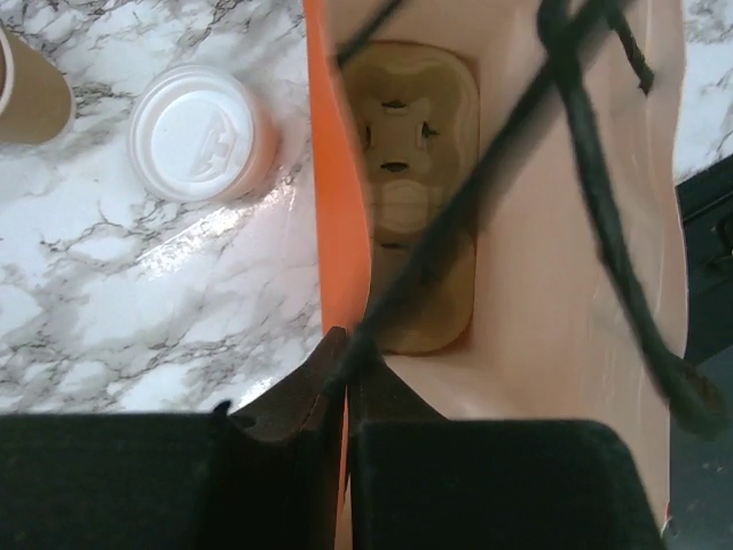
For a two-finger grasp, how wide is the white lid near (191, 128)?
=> 88 millimetres.
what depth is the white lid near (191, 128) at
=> 315 millimetres.
